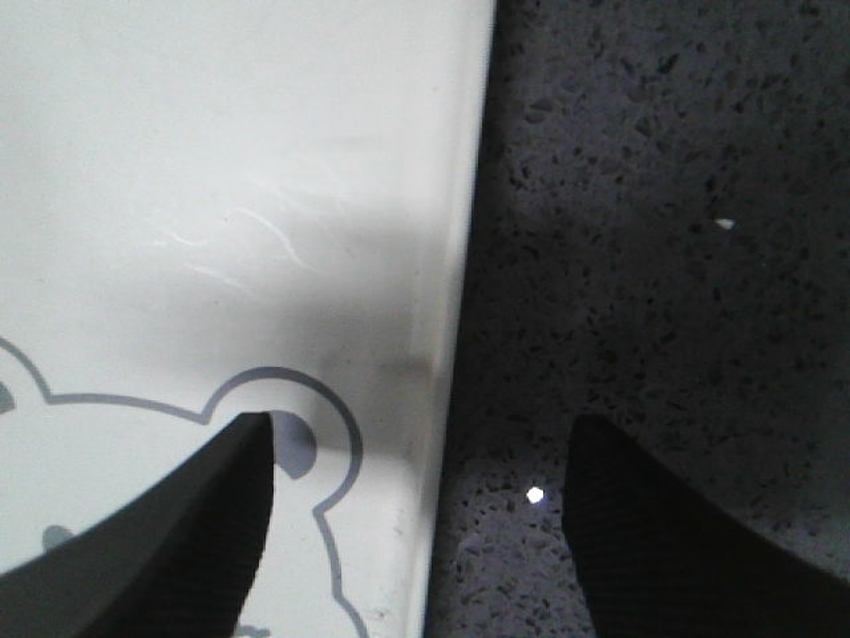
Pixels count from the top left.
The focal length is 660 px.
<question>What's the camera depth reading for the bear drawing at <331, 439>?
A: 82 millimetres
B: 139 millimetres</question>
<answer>B</answer>
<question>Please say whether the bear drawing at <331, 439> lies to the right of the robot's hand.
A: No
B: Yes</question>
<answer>A</answer>
